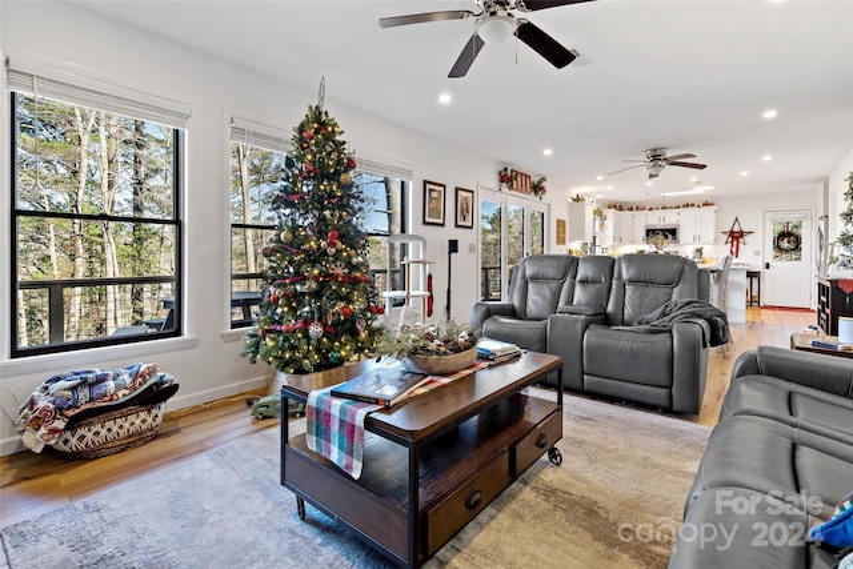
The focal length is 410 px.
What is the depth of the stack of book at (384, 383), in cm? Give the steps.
Edge pixels: (330, 394), (426, 376)
Real size ≈ 38.9 cm
Apparent size = √((426 − 330)² + (394 − 376)²) = 98 px
Distance = focal length × real size ÷ apparent size = 410 × 38.9 ÷ 98 = 162.7 cm
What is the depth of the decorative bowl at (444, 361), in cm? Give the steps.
Edge pixels: (403, 366), (477, 355)
Real size ≈ 32.9 cm
Apparent size = √((477 − 403)² + (366 − 355)²) = 75 px
Distance = focal length × real size ÷ apparent size = 410 × 32.9 ÷ 75 = 179.9 cm
